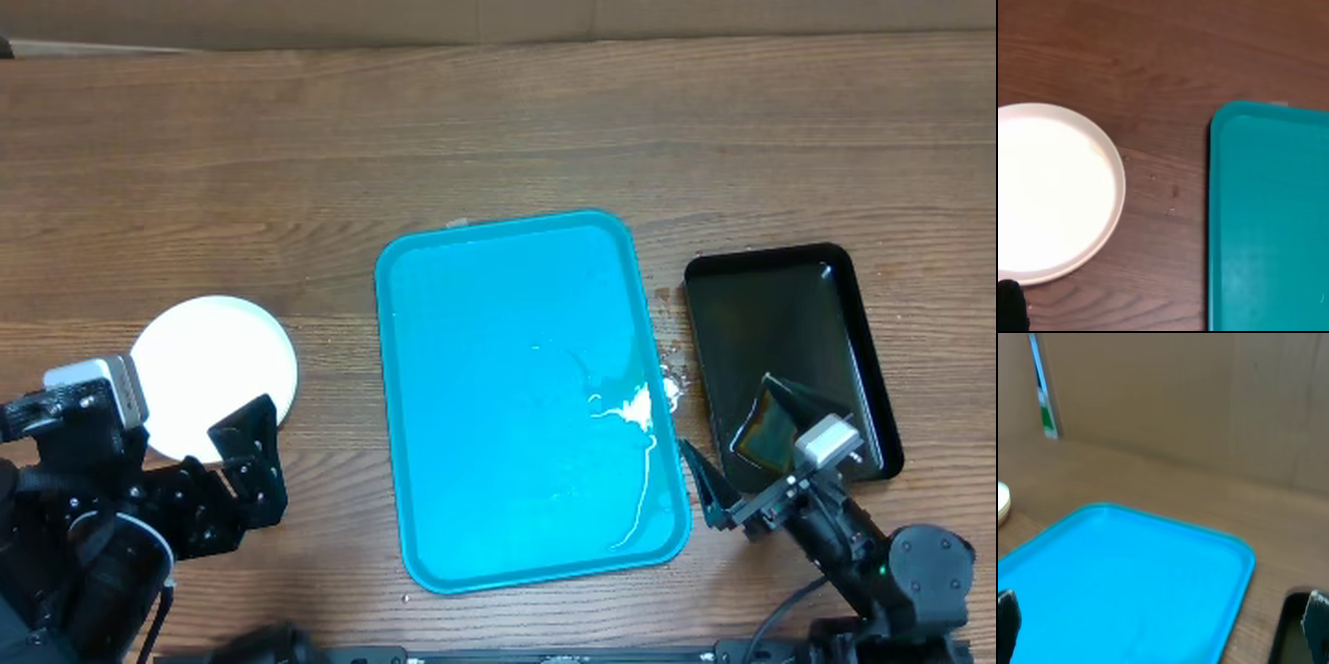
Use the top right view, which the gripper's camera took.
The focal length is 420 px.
Find the depth of the plates seen at (x=1024, y=193). Don't use digits.
forty-five centimetres
Can you tell how far point (x=1100, y=114) is from the camera? Don't use digits.
fifty-one centimetres
How far back from the lens is point (x=1259, y=17)? Don't use digits.
sixty-three centimetres
What's the camera's distance to point (x=1315, y=252)? Don't use digits.
forty-seven centimetres
What is the distance between the camera and point (x=1271, y=308)? Don't use digits.
forty-four centimetres
